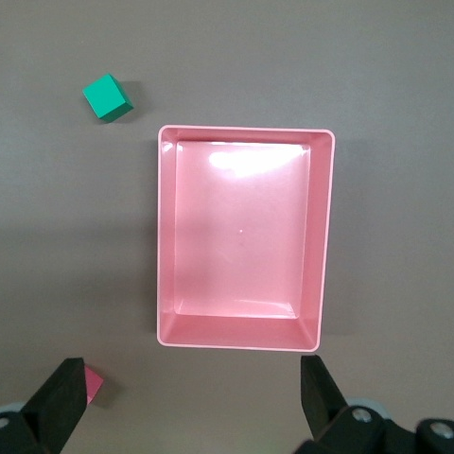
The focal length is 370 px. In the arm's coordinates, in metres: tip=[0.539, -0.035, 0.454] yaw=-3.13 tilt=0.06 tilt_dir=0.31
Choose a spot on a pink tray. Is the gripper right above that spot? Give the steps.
Pink tray: at (242, 331)
Going straight down, the gripper lands at: (224, 227)
Error right in the picture ≈ 0.029 m
Error up in the picture ≈ -0.166 m
Picture right, in the arm's axes = (cos(yaw), sin(yaw)) = (cos(-3.13), sin(-3.13)) = (-1.000, -0.012)
Picture up, in the arm's axes = (-sin(yaw), cos(yaw)) = (0.012, -1.000)
Move = error right × picture right + error up × picture up = 0.029 × (-1.000, -0.012) + (-0.166) × (0.012, -1.000) = (-0.031, 0.166) m
Target = tip + move = (0.539, -0.035) + (-0.031, 0.166) = (0.508, 0.131) m
Length of the move = √((-0.031)² + 0.166²) = 0.169 m
Lined up (within 0.02 m)? 0.169 ≥ 0.02, so no
